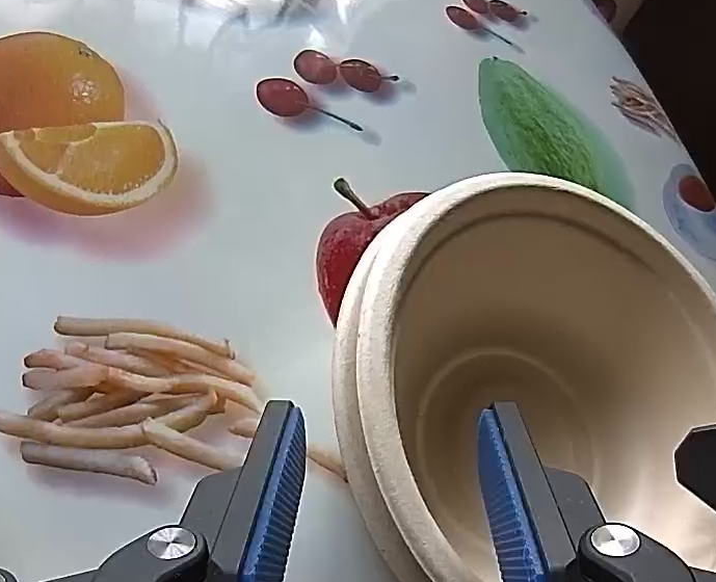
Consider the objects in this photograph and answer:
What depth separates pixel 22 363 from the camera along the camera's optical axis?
0.139 meters

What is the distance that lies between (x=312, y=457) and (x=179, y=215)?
3.06 inches

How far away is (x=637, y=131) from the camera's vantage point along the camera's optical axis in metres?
0.334

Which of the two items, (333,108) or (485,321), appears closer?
(485,321)

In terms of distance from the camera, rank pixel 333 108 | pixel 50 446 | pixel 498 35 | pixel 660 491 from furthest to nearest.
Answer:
pixel 498 35 → pixel 333 108 → pixel 660 491 → pixel 50 446

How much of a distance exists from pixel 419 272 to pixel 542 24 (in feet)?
0.862

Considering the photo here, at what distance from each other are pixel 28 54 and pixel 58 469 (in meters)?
0.128

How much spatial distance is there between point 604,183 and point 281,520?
0.848 feet

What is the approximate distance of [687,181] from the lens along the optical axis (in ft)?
1.109

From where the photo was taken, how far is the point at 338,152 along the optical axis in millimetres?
221

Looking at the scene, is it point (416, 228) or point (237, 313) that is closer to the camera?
point (416, 228)

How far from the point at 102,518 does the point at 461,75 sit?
0.783 feet

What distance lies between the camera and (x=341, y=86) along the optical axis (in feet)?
0.779

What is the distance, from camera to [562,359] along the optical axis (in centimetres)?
18.7

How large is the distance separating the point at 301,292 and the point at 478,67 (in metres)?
0.166

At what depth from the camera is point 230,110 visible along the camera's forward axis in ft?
0.673

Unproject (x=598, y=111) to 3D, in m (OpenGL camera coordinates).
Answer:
(0.132, 0.098, -0.324)

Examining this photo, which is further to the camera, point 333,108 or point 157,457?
point 333,108

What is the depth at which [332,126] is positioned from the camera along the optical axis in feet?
0.741

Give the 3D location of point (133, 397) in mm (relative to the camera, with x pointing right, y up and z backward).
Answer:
(-56, -27, -150)

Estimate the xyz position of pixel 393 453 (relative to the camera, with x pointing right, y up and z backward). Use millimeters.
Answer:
(6, -30, -115)

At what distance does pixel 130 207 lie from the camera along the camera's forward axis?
0.172 metres

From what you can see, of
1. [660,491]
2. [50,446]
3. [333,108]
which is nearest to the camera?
[50,446]
